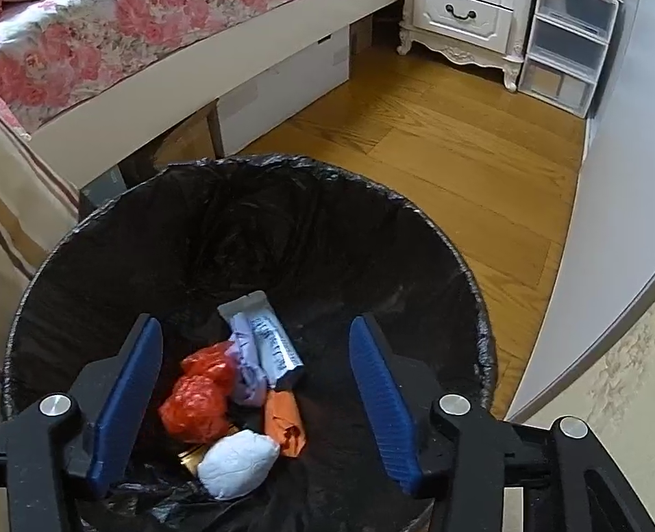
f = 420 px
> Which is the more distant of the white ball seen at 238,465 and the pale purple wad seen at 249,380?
the pale purple wad
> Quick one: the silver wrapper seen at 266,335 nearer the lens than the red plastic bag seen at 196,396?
no
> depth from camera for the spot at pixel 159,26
67.4 cm
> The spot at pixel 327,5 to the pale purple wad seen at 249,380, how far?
117.7 cm
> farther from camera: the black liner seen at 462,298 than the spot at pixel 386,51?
no
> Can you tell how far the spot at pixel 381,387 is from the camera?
9.3 cm
